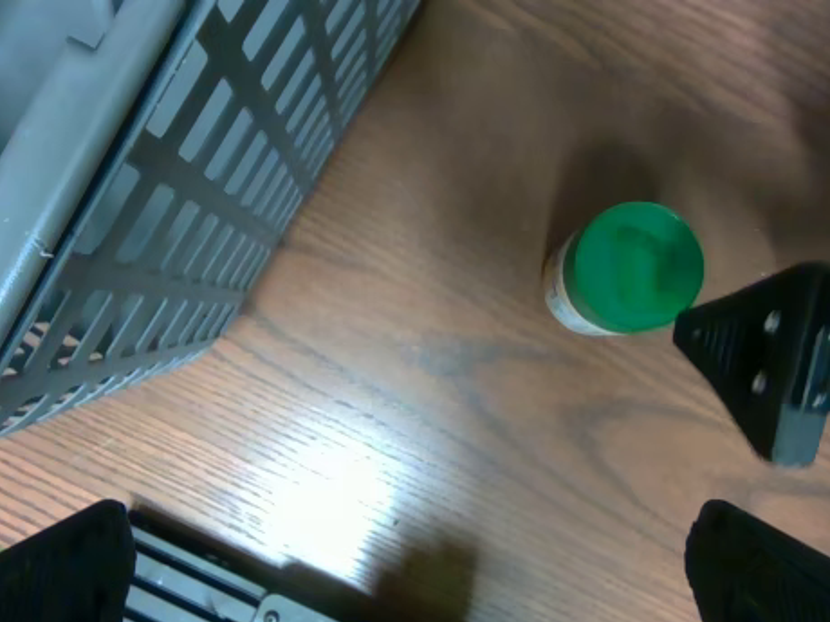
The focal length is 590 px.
Input: How far past the fingertips, in the pointing direction, is the bottle?
Output: 0.206 m
Input: How far should you strafe to line up with the bottle?
Output: 0.112 m right
